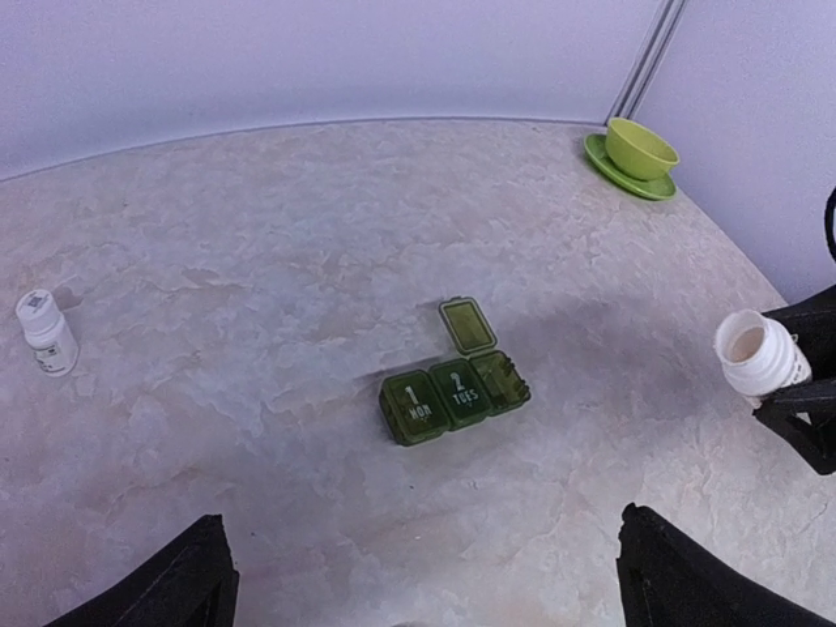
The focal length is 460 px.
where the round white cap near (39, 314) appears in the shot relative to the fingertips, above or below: Above.
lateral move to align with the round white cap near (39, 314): Left: 8.4 inches.
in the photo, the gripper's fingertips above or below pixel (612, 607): Above.
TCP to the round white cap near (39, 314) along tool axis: 4.6 inches.
